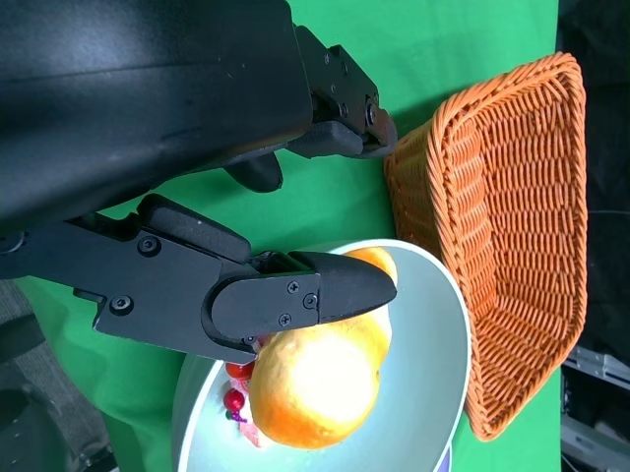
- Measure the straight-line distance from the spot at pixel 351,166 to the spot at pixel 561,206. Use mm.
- ~221 millimeters
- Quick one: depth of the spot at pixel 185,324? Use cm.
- ~10.5 centimeters
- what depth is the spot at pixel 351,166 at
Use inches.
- ~11.9 inches
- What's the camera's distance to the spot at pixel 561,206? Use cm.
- ~37.0 centimeters
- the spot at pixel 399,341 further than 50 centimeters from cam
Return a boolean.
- false
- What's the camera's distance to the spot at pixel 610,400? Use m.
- ~1.277 meters
